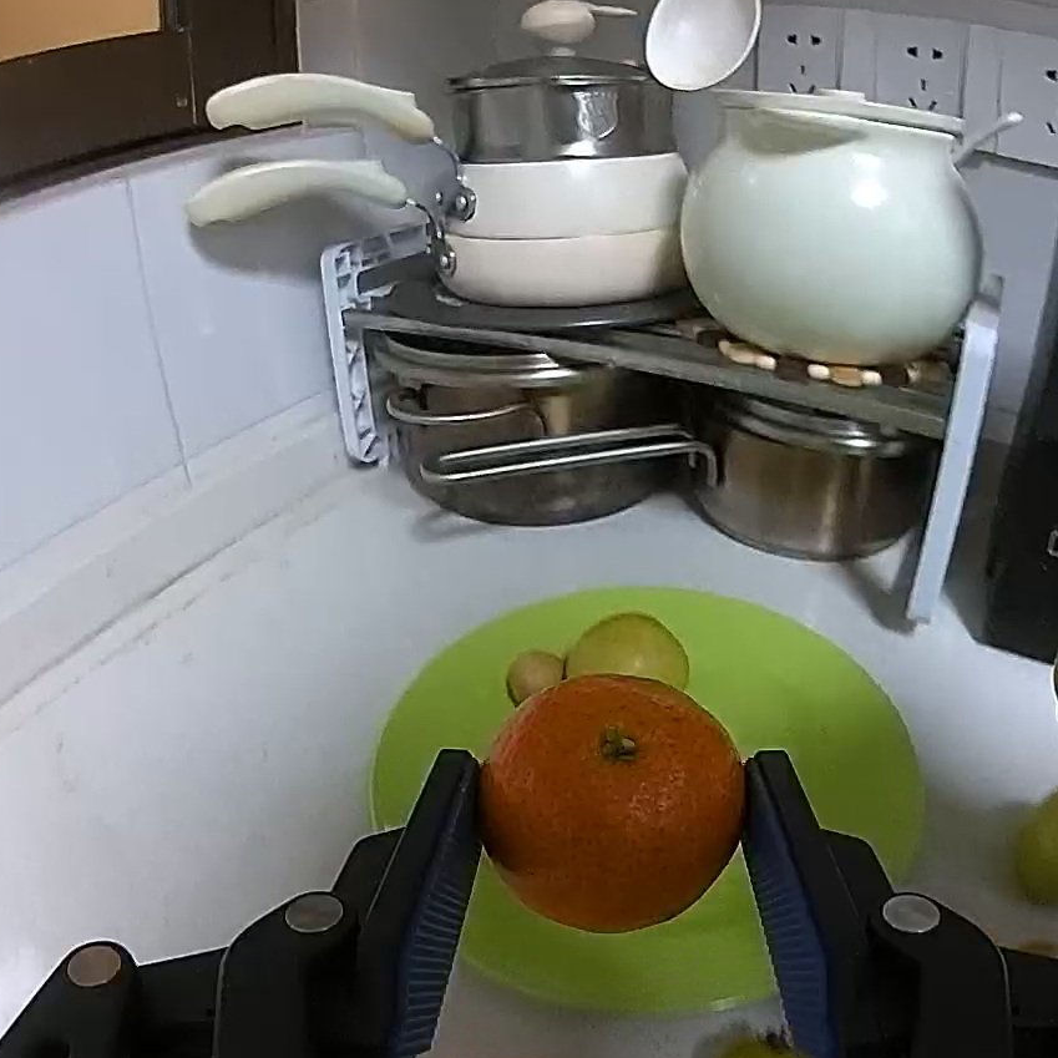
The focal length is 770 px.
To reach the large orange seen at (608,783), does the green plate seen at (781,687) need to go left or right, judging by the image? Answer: left
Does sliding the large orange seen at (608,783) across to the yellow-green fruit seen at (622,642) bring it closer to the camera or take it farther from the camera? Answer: farther
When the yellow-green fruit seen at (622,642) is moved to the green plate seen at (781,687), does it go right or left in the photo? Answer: right
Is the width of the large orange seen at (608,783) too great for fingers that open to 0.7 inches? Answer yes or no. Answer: yes
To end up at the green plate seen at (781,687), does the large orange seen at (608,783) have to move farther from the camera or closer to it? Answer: farther
